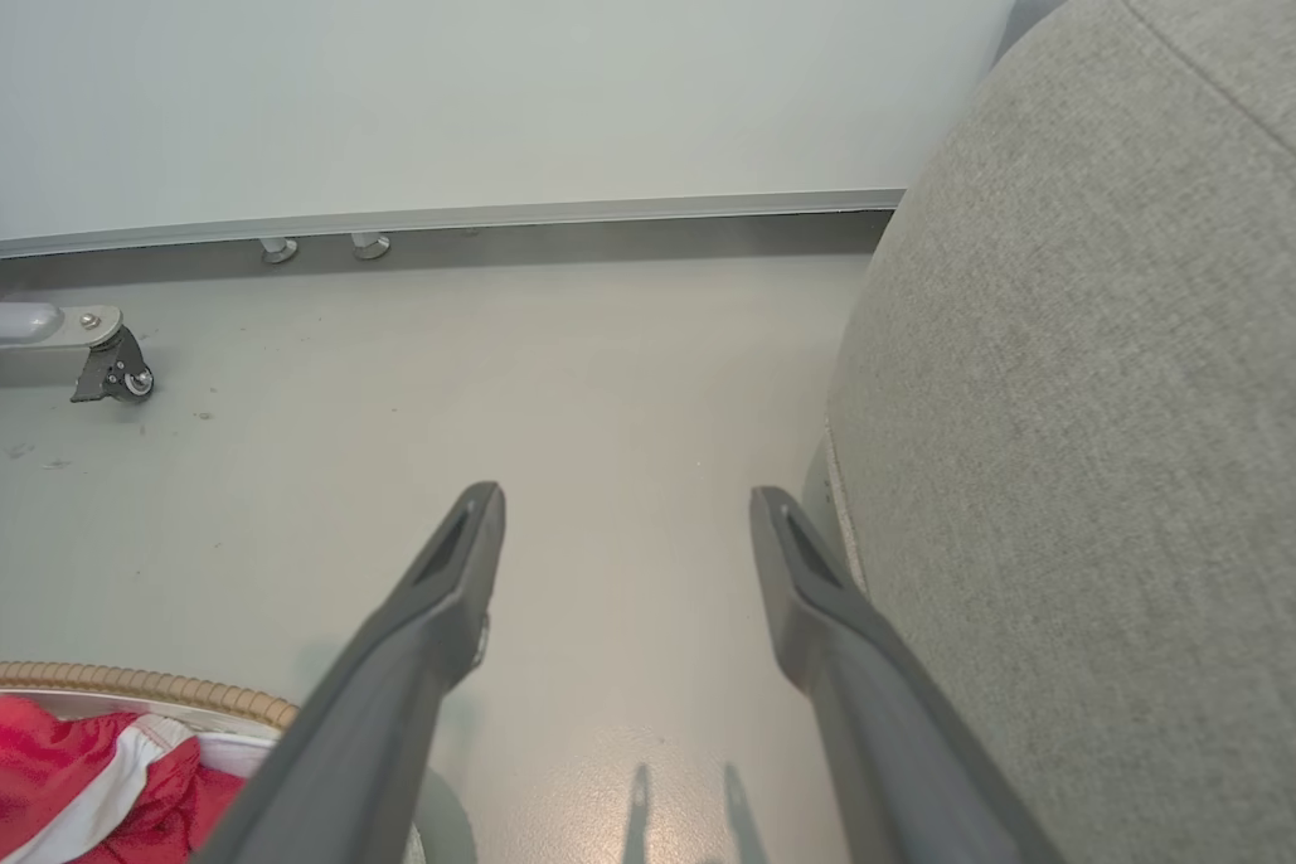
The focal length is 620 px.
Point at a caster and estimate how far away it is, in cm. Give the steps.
Pixel: (119, 375)
Edge pixels: (113, 397), (114, 331)
Size in the image = sqrt((114 - 113)^2 + (397 - 331)^2) = 66 px
Physical size ≈ 5.6 cm
Depth = focal length * physical size / size in the image = 620 * 5.6 / 66 = 52.6 cm
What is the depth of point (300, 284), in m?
0.632
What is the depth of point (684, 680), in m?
0.384
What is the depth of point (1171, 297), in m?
0.133
